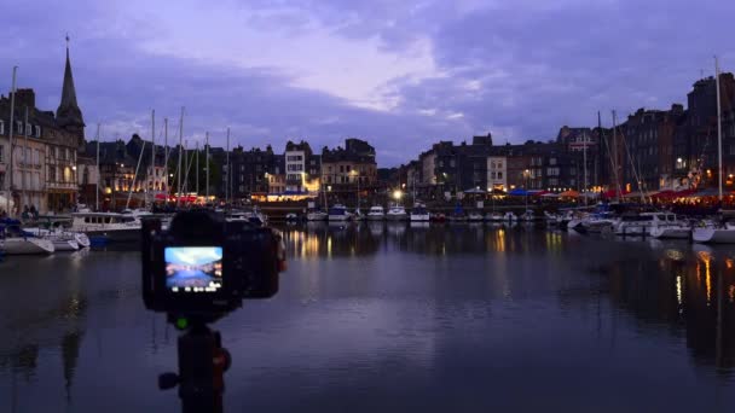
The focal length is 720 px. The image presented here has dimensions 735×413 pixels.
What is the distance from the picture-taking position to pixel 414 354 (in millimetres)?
19438

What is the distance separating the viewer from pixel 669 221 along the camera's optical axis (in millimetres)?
72562

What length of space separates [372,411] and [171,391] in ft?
14.9

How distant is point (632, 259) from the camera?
4919cm

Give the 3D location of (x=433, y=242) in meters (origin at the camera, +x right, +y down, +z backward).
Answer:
(6.54, 3.54, -71.75)

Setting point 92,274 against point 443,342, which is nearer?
point 443,342

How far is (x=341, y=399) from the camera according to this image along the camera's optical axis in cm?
1534

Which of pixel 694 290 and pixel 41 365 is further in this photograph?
pixel 694 290

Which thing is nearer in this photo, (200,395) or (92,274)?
(200,395)

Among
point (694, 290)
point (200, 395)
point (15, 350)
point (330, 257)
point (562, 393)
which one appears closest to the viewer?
point (200, 395)

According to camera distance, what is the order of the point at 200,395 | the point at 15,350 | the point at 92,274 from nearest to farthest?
the point at 200,395
the point at 15,350
the point at 92,274

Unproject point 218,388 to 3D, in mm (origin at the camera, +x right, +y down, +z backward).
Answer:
(-1334, 1625, -6461)

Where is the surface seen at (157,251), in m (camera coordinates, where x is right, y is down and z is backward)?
(-1.91, 0.41, -6.60)

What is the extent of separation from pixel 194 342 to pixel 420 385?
10.7m

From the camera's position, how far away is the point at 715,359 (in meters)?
18.7

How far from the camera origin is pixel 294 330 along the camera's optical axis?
74.9ft

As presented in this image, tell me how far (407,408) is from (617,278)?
83.8ft

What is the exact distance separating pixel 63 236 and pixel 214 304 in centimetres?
5563

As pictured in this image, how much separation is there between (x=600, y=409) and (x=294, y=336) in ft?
32.9

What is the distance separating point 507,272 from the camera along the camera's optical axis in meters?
40.7

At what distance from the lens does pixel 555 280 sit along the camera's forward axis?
1430 inches

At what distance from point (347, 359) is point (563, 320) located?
9.17 meters

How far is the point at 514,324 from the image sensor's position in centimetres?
2378
